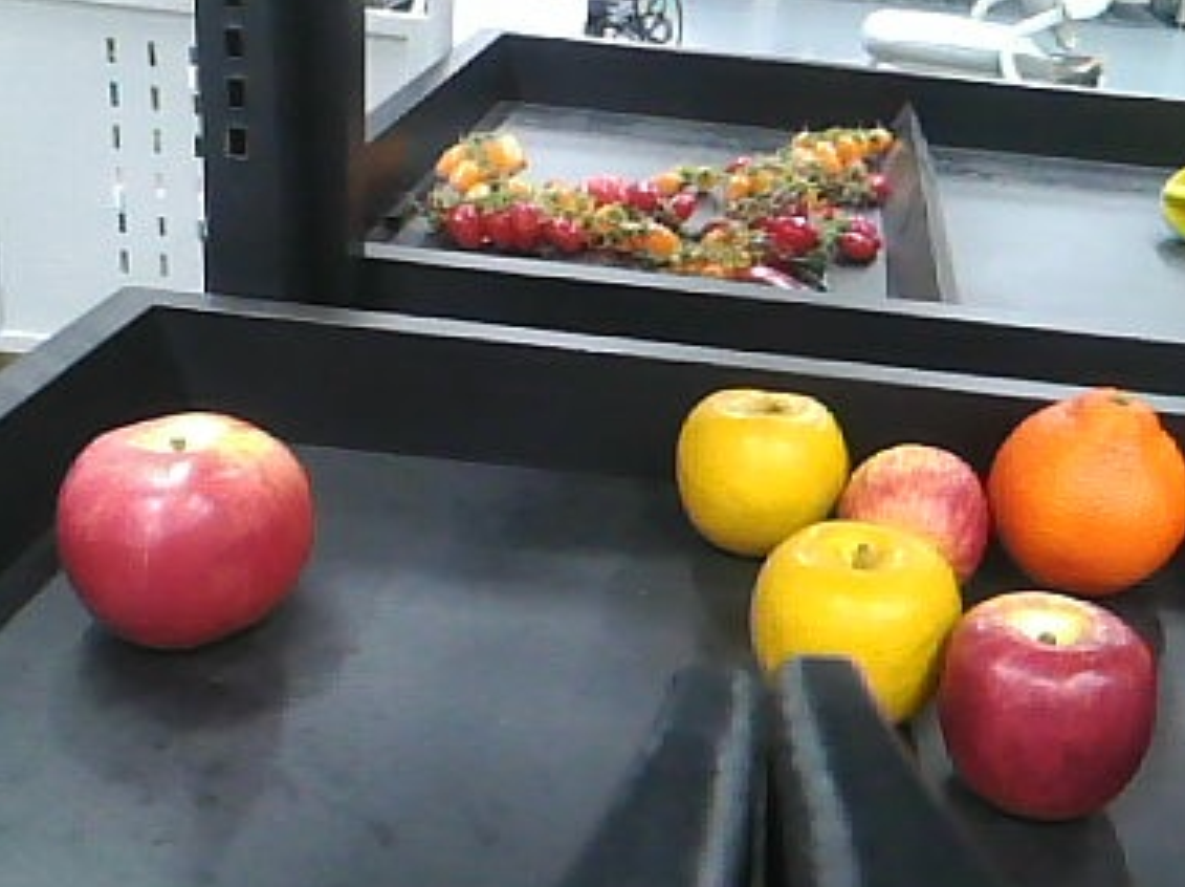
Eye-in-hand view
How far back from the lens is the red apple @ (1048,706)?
It's 21.8 inches away.
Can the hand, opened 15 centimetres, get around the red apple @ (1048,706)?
Yes
